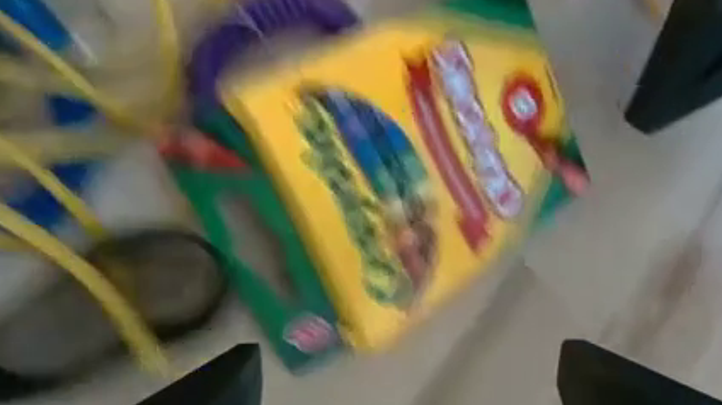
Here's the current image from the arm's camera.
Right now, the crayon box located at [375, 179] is 62 millimeters from the gripper tips.
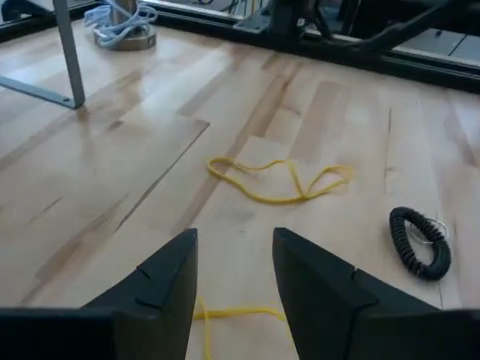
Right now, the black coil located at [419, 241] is 196 millimeters from the gripper tips.
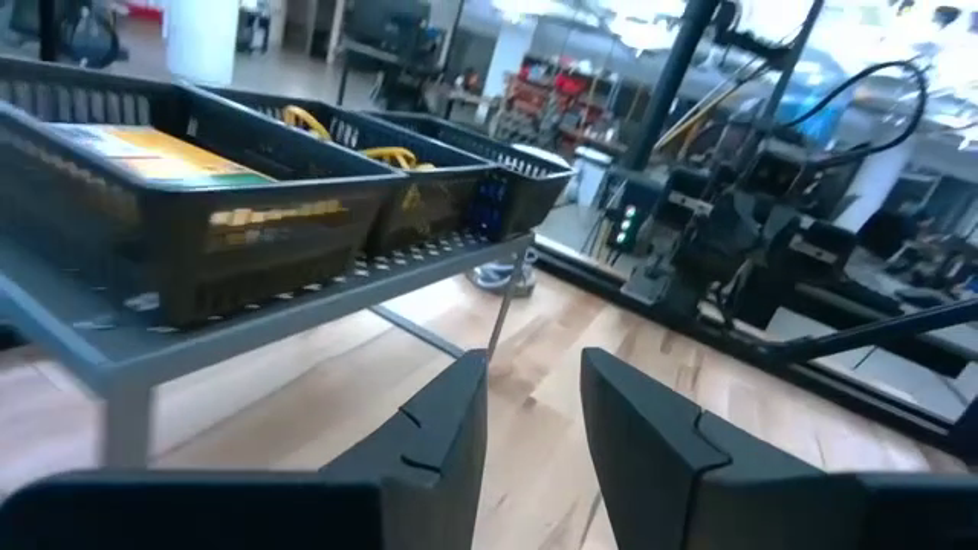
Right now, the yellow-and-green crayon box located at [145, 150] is 218 millimeters from the gripper tips.
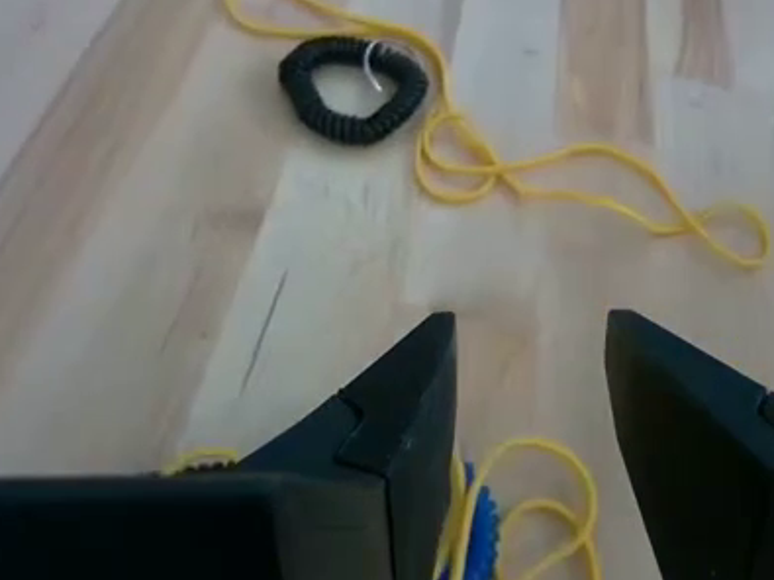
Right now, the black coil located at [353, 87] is 160 millimeters from the gripper tips.
